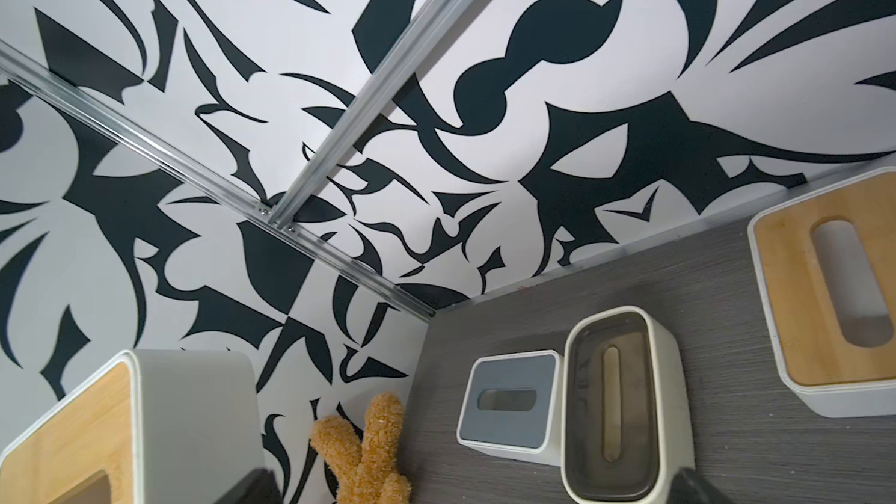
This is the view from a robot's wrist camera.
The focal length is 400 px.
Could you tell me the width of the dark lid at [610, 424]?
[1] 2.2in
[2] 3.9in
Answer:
[2]
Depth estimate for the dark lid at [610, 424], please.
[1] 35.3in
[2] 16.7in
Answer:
[2]
